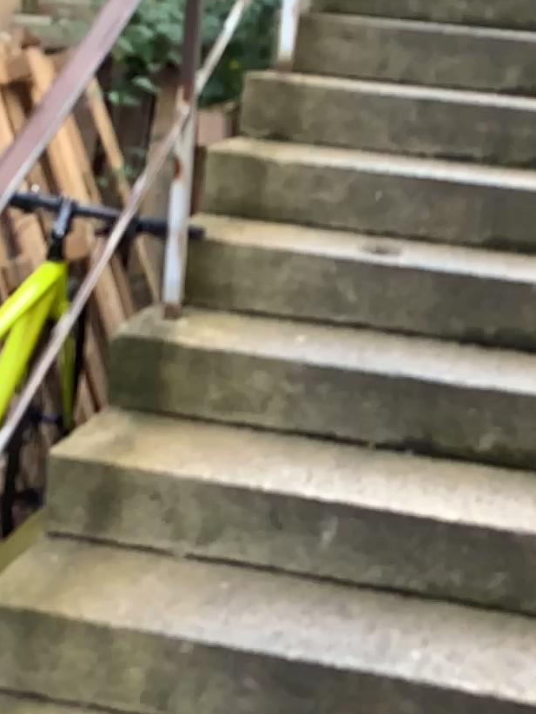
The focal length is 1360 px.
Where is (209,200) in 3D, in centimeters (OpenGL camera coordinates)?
(-15, 39, -342)

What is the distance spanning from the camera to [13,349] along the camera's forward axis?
277 centimetres

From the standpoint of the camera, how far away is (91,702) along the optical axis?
7.66ft

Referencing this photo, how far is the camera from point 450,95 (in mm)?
3682

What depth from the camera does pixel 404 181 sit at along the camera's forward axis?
335 centimetres

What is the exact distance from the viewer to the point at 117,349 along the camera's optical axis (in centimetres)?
293

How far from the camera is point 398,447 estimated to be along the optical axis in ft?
9.04

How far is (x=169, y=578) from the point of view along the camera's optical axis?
8.31ft

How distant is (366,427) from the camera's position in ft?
9.20

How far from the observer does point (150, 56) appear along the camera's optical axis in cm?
471
